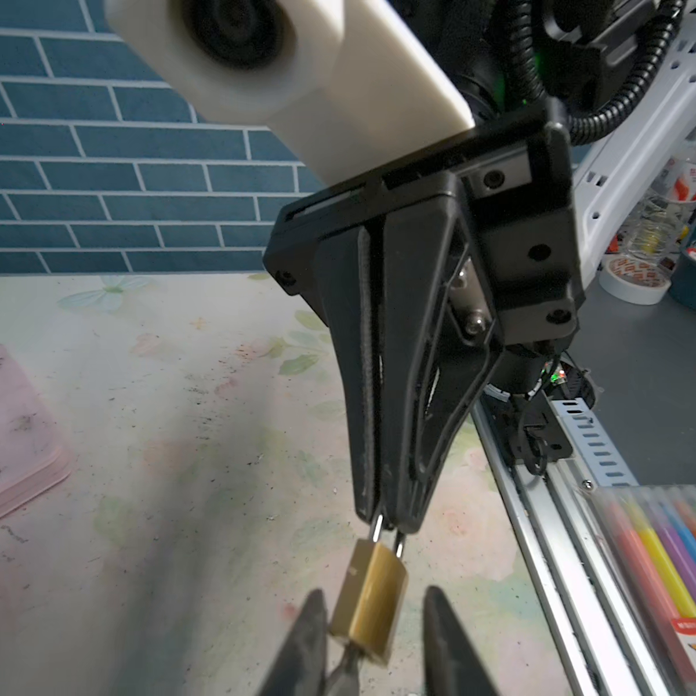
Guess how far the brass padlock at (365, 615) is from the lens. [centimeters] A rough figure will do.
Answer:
9 centimeters
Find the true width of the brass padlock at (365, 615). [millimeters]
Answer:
15 millimeters
